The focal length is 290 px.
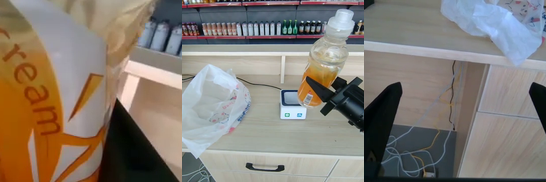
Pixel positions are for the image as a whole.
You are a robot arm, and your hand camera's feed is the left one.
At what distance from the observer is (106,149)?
0.091 m

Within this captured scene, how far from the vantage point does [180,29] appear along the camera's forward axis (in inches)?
70.93

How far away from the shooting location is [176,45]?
1.812 m

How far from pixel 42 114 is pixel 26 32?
2.0 cm

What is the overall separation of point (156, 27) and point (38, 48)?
1891 mm

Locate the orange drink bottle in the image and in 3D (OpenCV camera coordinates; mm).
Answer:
(40, 89), at (-12, 0, 67)

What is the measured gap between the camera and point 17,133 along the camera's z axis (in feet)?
0.238

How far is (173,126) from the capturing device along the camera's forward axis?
523 mm

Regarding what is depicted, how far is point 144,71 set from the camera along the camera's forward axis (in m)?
0.428

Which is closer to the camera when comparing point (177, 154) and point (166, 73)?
point (166, 73)

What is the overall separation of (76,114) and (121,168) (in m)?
0.021

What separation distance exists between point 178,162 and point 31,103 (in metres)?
0.504

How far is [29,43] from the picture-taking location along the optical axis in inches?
2.48

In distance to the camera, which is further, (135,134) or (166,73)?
(166,73)

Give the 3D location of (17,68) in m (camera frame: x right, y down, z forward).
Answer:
(-0.017, -0.005, 0.064)

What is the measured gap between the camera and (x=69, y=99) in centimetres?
7.0

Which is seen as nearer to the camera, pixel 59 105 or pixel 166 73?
pixel 59 105

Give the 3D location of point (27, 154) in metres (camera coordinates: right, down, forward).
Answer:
(-0.017, 0.017, 0.075)
